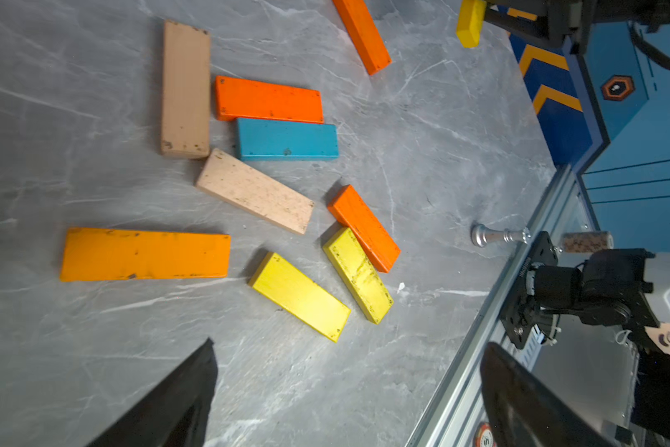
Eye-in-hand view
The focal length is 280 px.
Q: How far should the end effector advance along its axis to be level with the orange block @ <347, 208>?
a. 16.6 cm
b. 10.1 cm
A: a
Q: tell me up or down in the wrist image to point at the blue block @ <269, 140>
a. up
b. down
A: a
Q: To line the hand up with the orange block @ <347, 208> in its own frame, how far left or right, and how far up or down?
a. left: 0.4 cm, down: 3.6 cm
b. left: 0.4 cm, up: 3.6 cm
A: a
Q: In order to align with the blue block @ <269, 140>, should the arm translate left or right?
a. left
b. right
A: a
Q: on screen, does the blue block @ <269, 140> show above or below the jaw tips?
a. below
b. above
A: b
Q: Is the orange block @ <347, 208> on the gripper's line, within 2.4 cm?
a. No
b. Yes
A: a
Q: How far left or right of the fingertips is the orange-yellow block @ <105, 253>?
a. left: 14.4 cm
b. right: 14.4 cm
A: a
